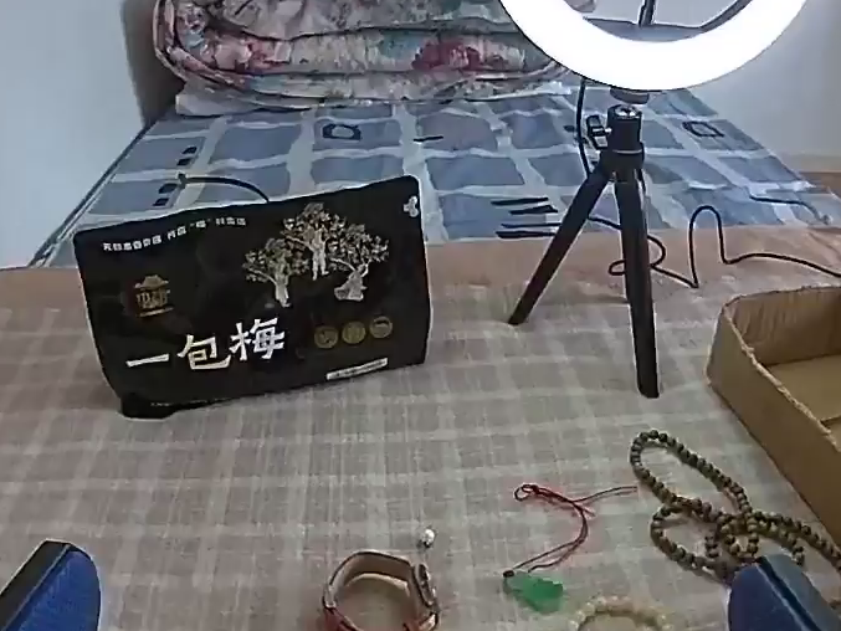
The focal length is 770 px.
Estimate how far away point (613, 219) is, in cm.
83.1
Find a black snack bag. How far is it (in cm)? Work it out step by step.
Location: (262, 299)
Endpoints: (90, 330), (426, 265)
Size in the image = sqrt((426 - 90)^2 + (330 - 265)^2) = 342 px
Physical size: about 23.5 cm
Distance from the camera = focal length * physical size / size in the image = 770 * 23.5 / 342 = 52.9 cm
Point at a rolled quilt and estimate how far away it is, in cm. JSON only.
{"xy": [355, 14], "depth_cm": 118.9}
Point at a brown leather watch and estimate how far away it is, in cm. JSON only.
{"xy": [383, 610], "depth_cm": 38.1}
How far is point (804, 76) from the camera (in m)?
1.76
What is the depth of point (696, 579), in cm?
38.4
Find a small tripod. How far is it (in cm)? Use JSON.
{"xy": [635, 275], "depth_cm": 53.3}
